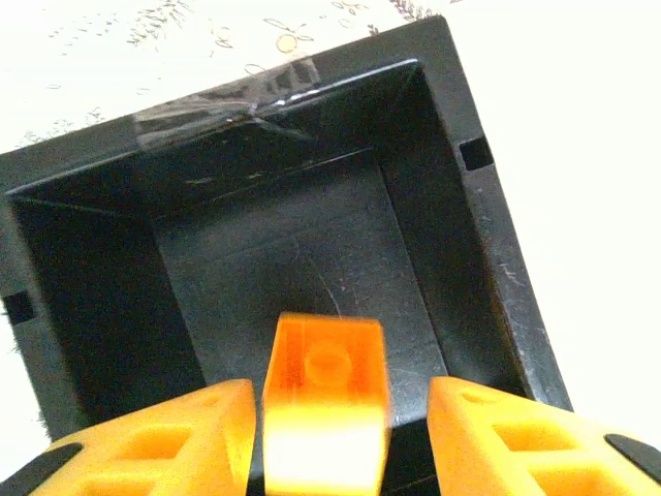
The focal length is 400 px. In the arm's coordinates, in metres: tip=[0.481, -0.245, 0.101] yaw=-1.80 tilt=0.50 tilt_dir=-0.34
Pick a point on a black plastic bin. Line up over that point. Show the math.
Black plastic bin: at (326, 183)
Spot straight below the gripper: (329, 338)
Offset right in the image ≈ -0.001 m
Offset up in the image ≈ 0.065 m
Image right, in the arm's axes = (cos(yaw), sin(yaw)) = (cos(-1.80), sin(-1.80)) = (-0.227, -0.974)
Image up, in the arm's axes = (-sin(yaw), cos(yaw)) = (0.974, -0.227)
Move = offset right × image right + offset up × image up = -0.001 × (-0.227, -0.974) + 0.065 × (0.974, -0.227) = (0.064, -0.014) m
Goal = tip + move = (0.481, -0.245) + (0.064, -0.014) = (0.545, -0.259) m
Length of the move = √(0.064² + (-0.014)²) = 0.066 m
Already lined up (within 0.02 m)? 0.066 ≥ 0.02, so no
